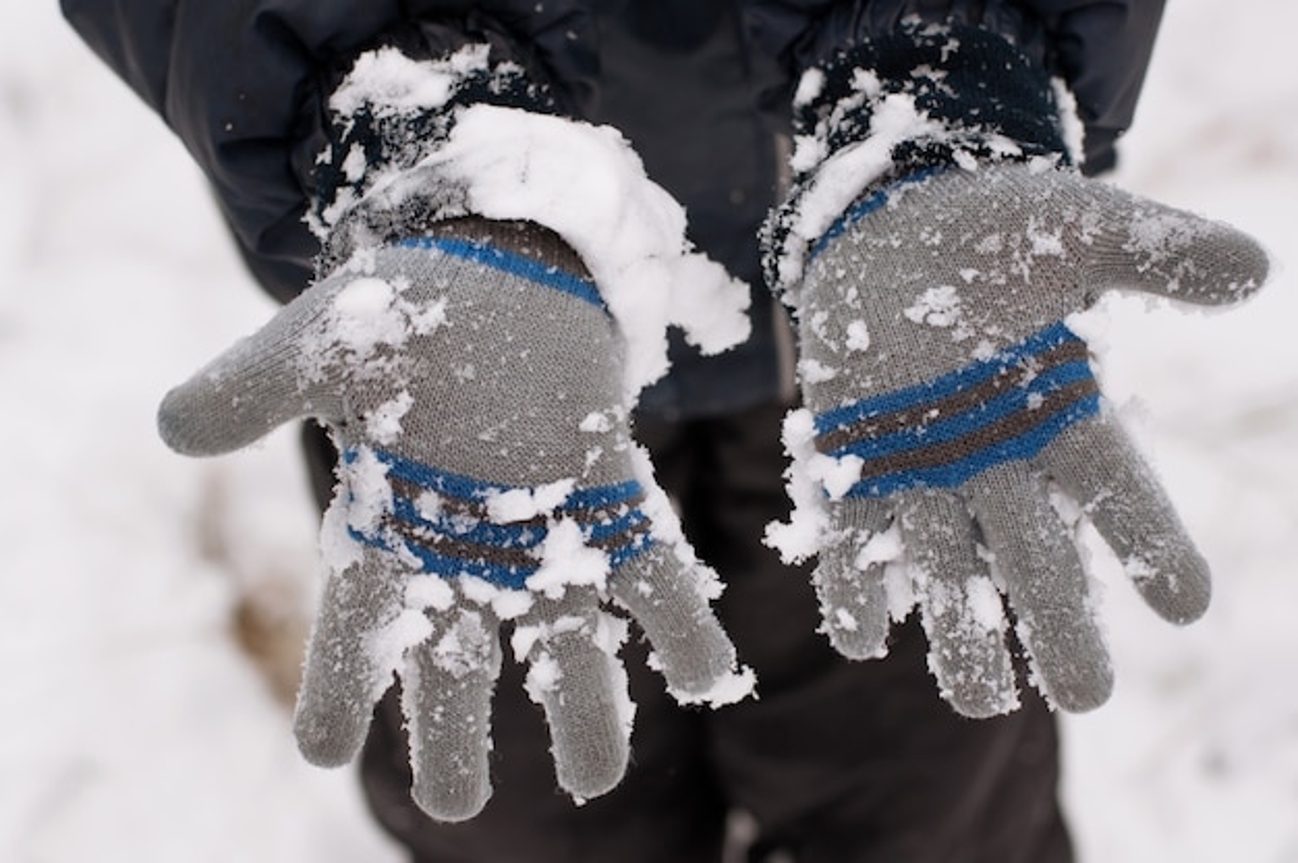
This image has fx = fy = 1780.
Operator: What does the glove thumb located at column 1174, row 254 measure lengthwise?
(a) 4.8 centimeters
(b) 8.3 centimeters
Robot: a
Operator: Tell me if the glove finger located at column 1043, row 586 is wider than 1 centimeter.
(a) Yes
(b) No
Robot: a
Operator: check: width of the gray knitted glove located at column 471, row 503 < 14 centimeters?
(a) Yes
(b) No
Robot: a
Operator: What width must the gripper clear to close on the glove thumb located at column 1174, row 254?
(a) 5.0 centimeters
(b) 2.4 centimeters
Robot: b
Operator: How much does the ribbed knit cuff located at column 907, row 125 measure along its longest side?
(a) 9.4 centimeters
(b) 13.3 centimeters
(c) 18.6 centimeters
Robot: a
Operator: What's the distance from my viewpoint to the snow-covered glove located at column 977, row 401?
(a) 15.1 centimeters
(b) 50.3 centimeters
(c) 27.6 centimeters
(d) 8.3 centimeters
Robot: b
